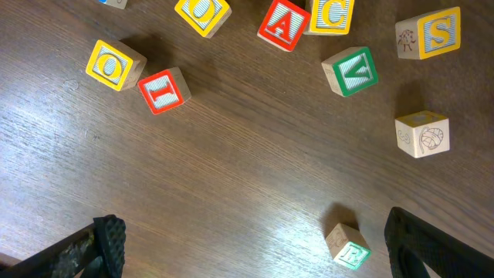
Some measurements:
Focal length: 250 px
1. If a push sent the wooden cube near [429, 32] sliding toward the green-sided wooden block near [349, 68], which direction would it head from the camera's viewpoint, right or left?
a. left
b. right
a
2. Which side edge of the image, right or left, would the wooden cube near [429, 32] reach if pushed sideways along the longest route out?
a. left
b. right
a
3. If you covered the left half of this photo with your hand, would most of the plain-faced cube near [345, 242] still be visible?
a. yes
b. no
a
